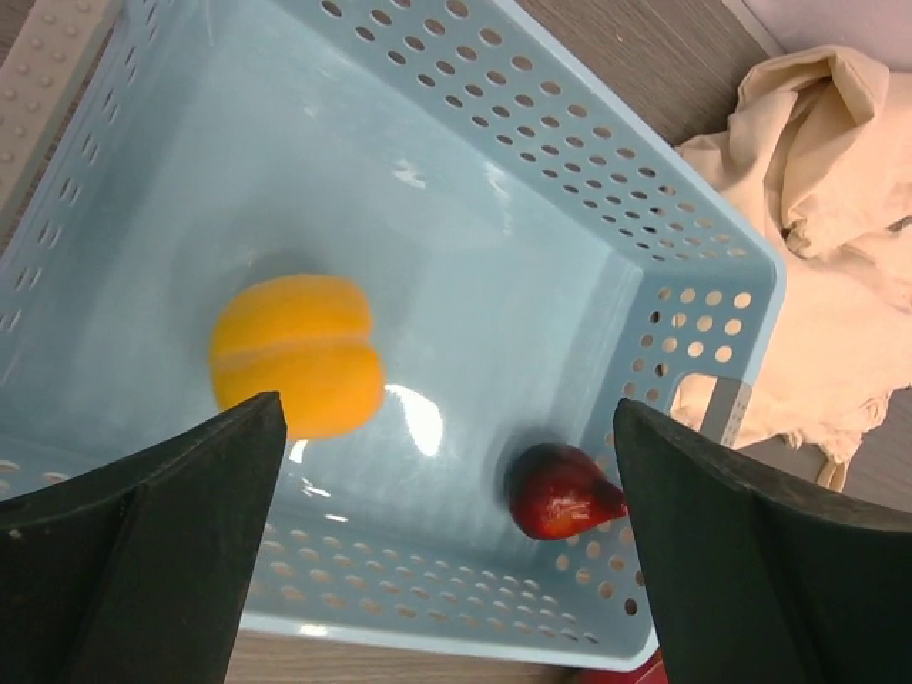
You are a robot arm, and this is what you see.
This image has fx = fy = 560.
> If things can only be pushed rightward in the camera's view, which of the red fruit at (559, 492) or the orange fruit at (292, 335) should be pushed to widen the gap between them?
The red fruit.
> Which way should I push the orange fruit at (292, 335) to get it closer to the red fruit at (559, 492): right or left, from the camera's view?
Right.
